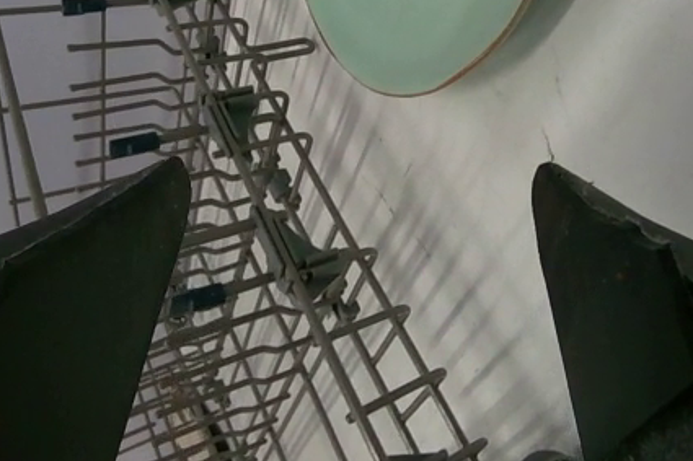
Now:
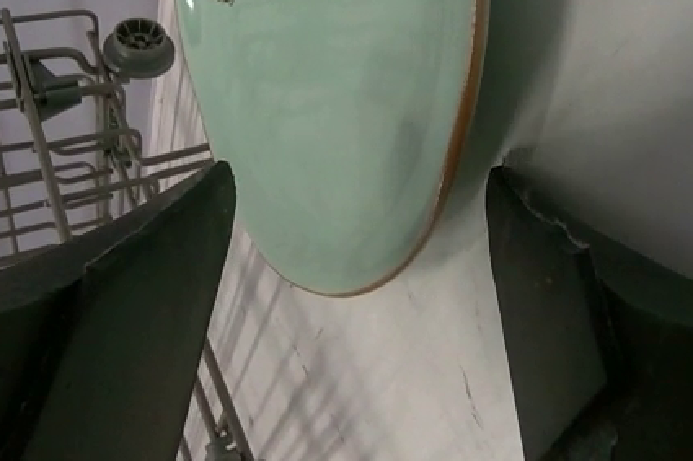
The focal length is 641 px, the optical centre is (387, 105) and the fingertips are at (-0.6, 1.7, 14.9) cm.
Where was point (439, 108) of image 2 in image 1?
out of view
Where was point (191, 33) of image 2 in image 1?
out of view
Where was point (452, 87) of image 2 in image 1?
out of view
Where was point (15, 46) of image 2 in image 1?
out of view
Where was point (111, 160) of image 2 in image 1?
[212, 60]
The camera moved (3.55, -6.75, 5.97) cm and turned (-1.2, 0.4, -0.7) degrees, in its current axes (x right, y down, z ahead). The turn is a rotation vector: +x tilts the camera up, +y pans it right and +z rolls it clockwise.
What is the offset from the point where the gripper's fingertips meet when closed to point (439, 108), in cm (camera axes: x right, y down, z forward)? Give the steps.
In image 1: out of view, so can't triangulate
Depth by eye: about 15.2 cm
Right of the camera = (x - centre x) * depth / focal length = (439 - 387) * 15.2 / 641 = 1.2 cm
Down from the camera = (y - centre y) * depth / focal length = (108 - 105) * 15.2 / 641 = 0.1 cm
From the fingertips = (right, down, depth) - fingertips = (1.2, 0.1, 15.2) - (-0.6, 1.7, 14.9) = (1.8, -1.6, 0.3) cm
Is that point where the fingertips would close? maybe
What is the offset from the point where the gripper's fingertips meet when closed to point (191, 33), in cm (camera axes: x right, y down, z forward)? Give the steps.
In image 1: out of view, so can't triangulate
Depth by eye: about 27.7 cm
Right of the camera = (x - centre x) * depth / focal length = (191 - 387) * 27.7 / 641 = -8.5 cm
Down from the camera = (y - centre y) * depth / focal length = (33 - 105) * 27.7 / 641 = -3.1 cm
From the fingertips = (right, down, depth) - fingertips = (-8.5, -3.1, 27.7) - (-0.6, 1.7, 14.9) = (-7.9, -4.8, 12.8) cm
Is that point where the fingertips would close? no
